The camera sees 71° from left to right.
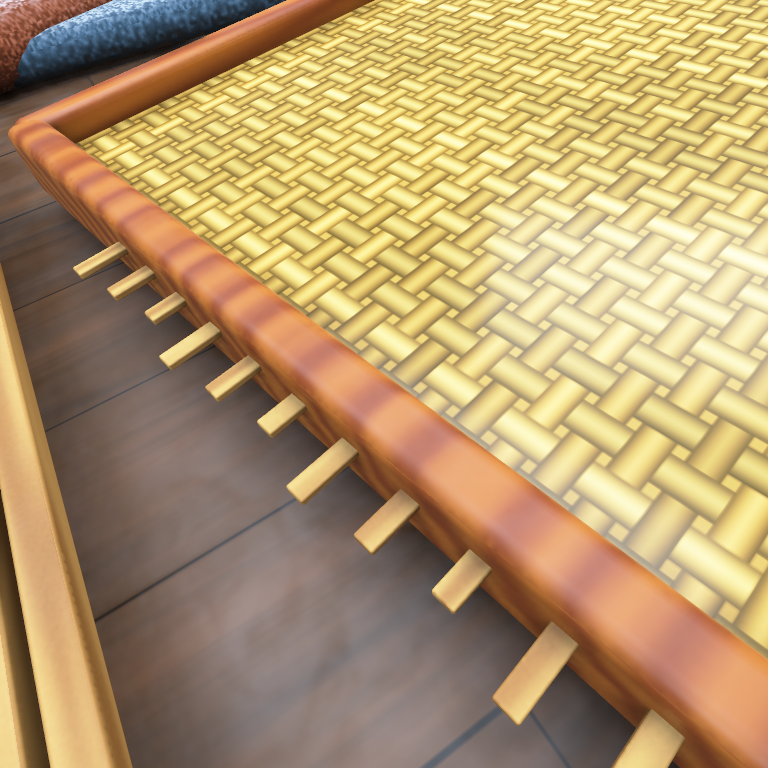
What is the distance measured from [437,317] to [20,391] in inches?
7.55

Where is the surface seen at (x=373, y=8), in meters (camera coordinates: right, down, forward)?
(-0.010, -0.352, 0.500)

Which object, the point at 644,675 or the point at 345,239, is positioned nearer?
the point at 644,675

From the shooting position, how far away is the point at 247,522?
0.253m

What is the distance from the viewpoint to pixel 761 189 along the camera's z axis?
0.285 metres

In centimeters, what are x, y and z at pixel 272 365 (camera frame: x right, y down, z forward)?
(-4.7, -0.8, 22.6)

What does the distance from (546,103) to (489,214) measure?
12.8 centimetres

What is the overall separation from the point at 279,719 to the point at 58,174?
334mm

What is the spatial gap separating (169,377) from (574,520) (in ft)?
0.791

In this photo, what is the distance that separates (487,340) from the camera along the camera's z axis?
0.794ft

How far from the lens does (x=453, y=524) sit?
0.177 meters

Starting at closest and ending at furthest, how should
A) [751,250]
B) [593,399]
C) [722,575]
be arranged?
[722,575], [593,399], [751,250]

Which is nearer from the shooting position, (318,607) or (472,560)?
(472,560)

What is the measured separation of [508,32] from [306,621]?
1.519 ft

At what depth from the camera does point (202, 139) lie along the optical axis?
38.3 centimetres

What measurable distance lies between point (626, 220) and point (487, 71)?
0.196m

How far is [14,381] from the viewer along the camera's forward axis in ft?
0.791

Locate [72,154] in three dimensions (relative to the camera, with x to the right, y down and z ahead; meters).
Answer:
(-0.201, -0.148, 0.343)

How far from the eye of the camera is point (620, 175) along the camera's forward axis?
30.6 centimetres

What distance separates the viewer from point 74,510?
266mm

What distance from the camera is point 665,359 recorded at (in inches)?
8.88

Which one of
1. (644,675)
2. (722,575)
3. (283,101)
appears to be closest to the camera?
(644,675)

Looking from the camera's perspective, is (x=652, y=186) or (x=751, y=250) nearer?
(x=751, y=250)
